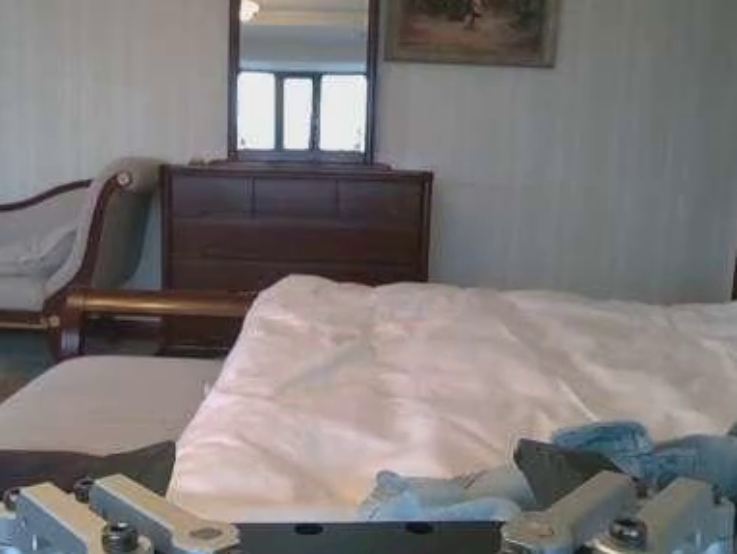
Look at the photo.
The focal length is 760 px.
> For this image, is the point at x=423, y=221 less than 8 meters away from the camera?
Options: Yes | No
Yes
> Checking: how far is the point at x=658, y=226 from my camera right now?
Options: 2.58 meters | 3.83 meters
3.83 meters
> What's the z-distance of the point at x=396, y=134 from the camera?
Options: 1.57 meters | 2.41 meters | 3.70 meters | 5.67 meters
3.70 meters
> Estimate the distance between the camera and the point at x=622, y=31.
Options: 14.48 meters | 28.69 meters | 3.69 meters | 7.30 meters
3.69 meters
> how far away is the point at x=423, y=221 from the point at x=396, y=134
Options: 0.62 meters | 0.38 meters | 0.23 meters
0.62 meters
